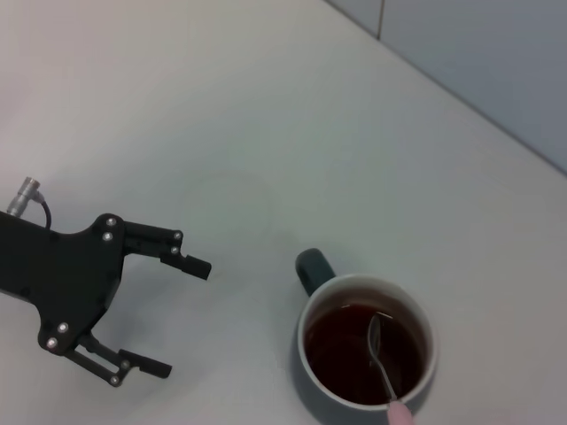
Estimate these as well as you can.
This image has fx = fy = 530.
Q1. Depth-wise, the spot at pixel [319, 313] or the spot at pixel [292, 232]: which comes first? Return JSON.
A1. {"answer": "spot at pixel [319, 313]"}

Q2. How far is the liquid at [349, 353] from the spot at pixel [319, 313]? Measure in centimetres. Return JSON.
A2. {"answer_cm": 3.9}

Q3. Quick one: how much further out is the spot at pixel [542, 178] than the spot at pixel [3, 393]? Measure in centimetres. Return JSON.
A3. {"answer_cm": 5.9}

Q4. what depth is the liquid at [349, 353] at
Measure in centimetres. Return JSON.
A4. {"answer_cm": 36.5}

